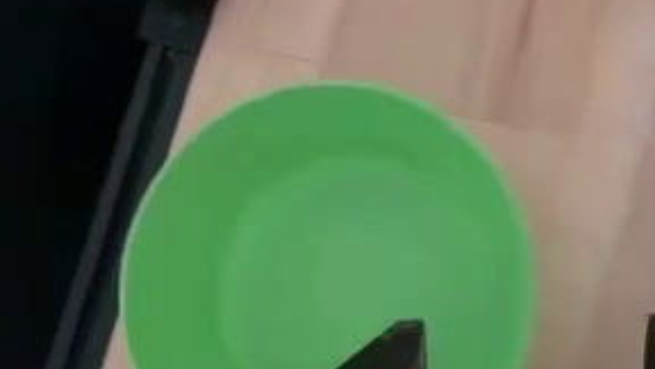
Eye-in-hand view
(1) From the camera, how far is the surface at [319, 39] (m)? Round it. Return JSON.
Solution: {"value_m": 0.26}
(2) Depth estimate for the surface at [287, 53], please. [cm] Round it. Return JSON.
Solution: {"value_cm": 26}
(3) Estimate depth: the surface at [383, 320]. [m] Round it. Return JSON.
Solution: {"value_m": 0.24}
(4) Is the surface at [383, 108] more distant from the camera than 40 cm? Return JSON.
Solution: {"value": false}
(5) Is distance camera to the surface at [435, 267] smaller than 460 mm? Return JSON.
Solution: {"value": true}
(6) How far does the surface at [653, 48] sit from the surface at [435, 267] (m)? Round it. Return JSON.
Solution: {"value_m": 0.10}
